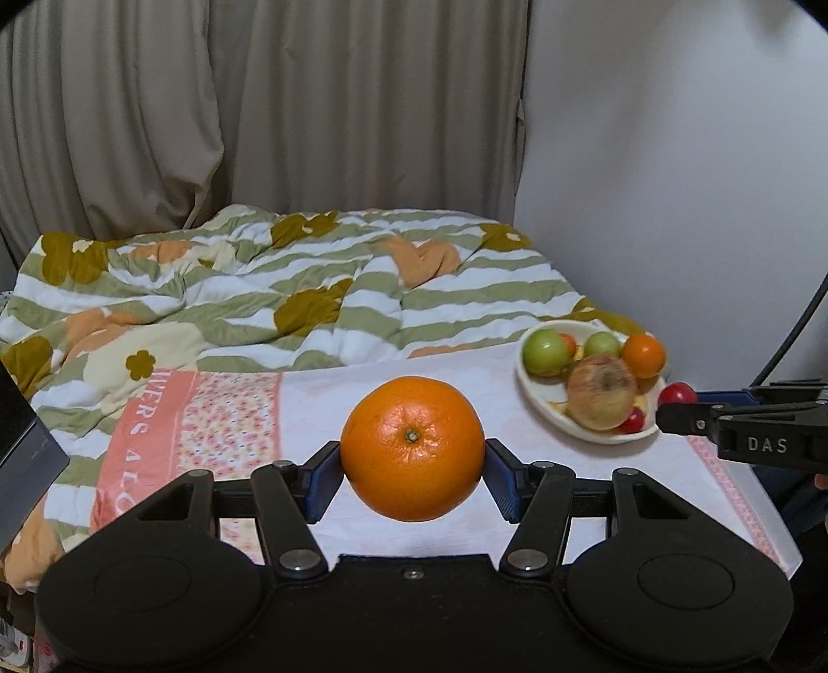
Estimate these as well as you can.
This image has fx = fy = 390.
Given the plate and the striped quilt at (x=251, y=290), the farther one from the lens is the striped quilt.
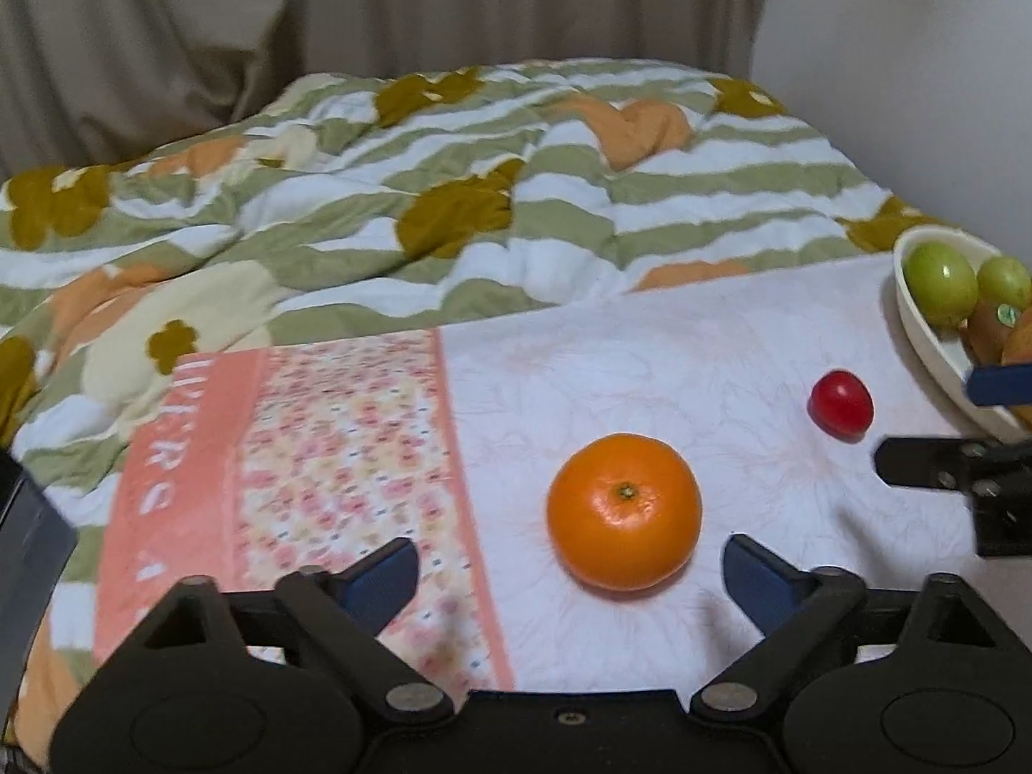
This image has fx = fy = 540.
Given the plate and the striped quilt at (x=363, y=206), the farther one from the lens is the striped quilt.
